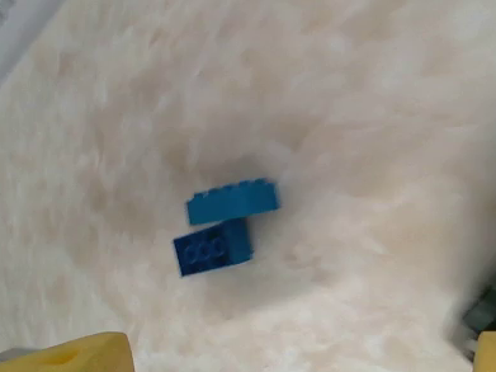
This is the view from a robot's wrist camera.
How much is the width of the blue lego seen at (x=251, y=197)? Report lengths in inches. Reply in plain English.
From the image, the width of the blue lego seen at (x=251, y=197) is estimated at 0.9 in.

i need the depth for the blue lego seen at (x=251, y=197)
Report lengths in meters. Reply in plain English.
Relative to the camera, the blue lego seen at (x=251, y=197) sits at a depth of 0.337 m.

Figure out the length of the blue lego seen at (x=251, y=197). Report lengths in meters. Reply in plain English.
The maximum extent of the blue lego seen at (x=251, y=197) is roughly 0.068 m.

